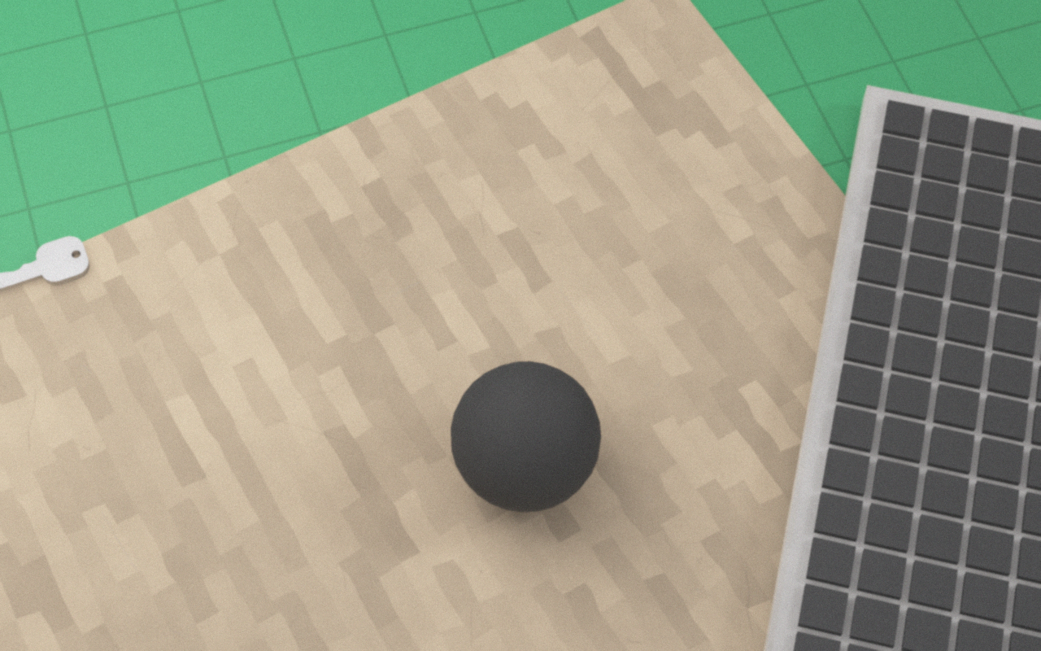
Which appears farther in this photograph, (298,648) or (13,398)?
(13,398)

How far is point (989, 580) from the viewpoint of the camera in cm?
65.2

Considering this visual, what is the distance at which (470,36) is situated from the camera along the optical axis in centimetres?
79.7

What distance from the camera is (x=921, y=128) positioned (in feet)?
2.47

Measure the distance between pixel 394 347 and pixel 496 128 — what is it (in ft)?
0.38

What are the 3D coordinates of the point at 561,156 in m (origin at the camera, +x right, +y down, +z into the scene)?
(0.018, -0.073, 0.763)

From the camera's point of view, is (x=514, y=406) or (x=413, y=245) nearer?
(x=514, y=406)

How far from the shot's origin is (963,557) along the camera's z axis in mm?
659

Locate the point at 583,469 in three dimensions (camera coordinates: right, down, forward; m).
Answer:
(0.023, 0.053, 0.650)

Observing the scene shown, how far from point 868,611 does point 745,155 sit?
217mm

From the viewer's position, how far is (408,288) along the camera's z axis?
2.392 feet

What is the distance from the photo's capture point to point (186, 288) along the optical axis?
727mm

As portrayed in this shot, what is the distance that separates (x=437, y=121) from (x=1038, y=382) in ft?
0.90

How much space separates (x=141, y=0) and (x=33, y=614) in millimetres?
295

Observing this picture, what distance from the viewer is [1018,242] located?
72.6 centimetres

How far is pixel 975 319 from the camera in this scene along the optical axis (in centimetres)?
70.7

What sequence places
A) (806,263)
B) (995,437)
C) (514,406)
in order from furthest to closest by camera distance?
(806,263) → (995,437) → (514,406)

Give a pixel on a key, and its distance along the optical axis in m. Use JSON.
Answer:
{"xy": [51, 264], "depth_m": 0.727}
